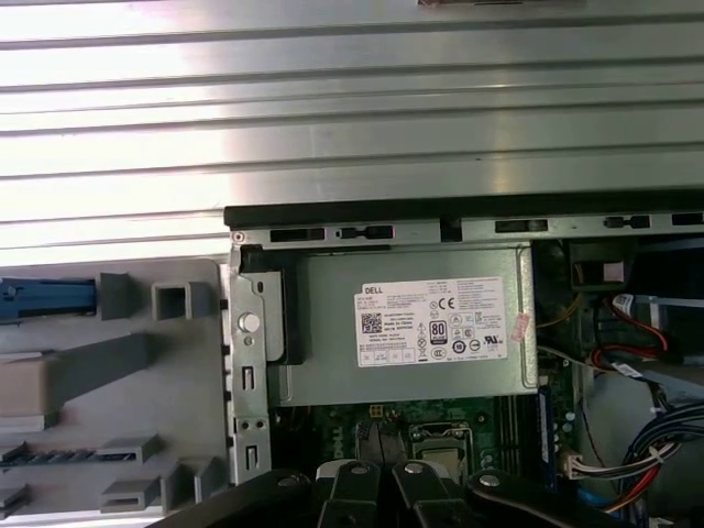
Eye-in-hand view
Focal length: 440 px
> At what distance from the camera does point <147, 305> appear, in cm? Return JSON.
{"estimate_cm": 37.0}
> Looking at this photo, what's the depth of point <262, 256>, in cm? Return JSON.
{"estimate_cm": 21.2}
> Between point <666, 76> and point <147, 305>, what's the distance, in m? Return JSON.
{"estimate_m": 0.504}
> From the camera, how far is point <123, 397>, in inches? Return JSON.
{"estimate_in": 14.4}
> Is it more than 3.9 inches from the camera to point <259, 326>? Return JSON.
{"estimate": true}
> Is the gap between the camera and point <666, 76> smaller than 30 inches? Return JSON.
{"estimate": true}
